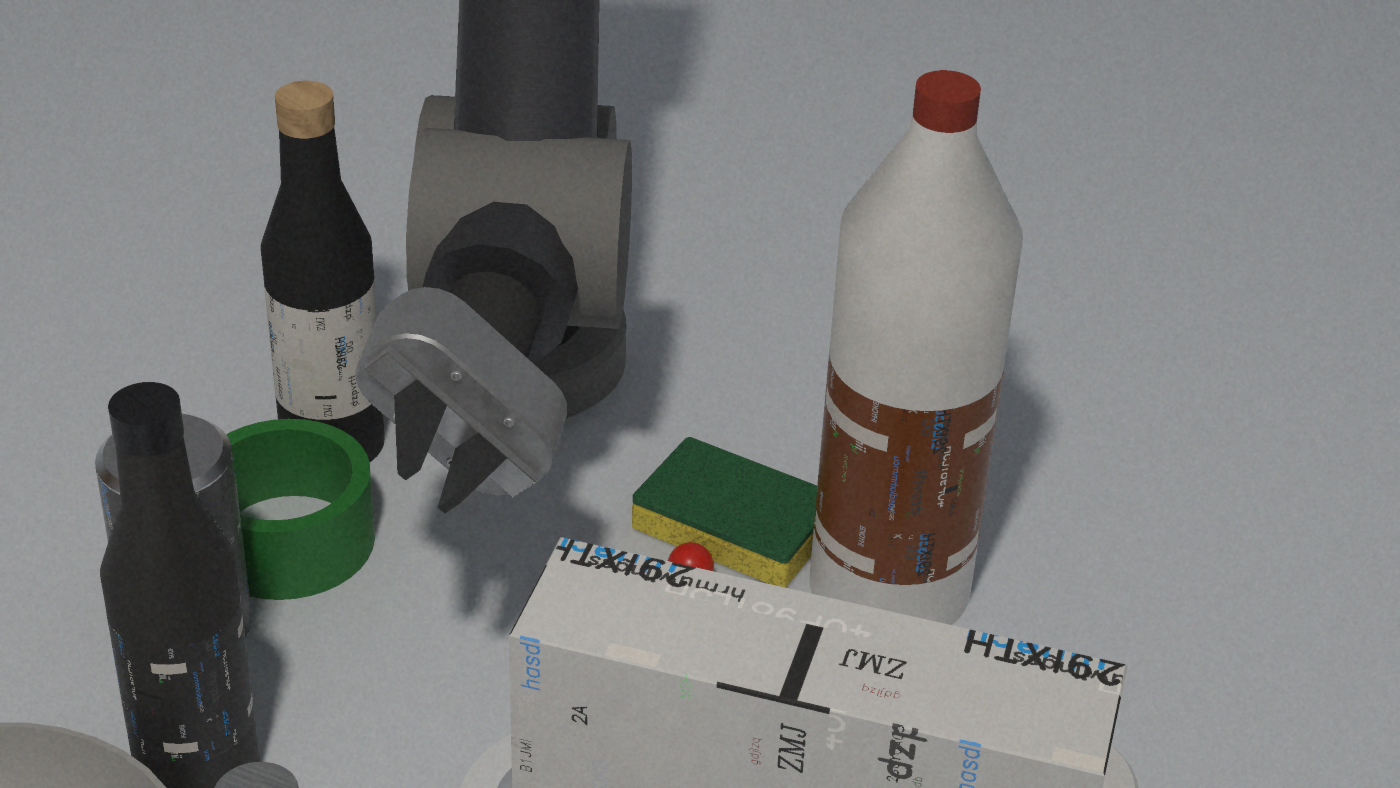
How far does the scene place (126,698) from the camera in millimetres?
1041

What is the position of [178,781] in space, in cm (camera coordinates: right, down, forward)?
(-24.6, 18.3, 106.1)

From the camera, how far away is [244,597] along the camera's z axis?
115.9 cm

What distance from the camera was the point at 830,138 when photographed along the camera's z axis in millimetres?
1595

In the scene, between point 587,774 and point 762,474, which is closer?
point 587,774

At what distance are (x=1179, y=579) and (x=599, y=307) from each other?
0.360 m

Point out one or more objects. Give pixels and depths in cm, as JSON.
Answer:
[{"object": "bottle", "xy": [173, 604], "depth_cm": 99.3}]

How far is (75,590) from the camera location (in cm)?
120.1

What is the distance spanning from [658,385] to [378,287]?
20.3 cm

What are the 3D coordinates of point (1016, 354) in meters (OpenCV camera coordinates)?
(0.197, -0.025, 1.399)

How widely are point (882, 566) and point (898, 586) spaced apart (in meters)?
0.016

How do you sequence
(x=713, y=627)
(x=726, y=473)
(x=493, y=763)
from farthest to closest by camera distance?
(x=726, y=473)
(x=493, y=763)
(x=713, y=627)

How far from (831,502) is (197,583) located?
0.336 meters

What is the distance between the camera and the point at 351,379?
1.250 metres

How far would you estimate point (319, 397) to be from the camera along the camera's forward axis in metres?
1.250

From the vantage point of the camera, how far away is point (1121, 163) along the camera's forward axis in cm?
158.2

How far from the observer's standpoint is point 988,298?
1.067 metres
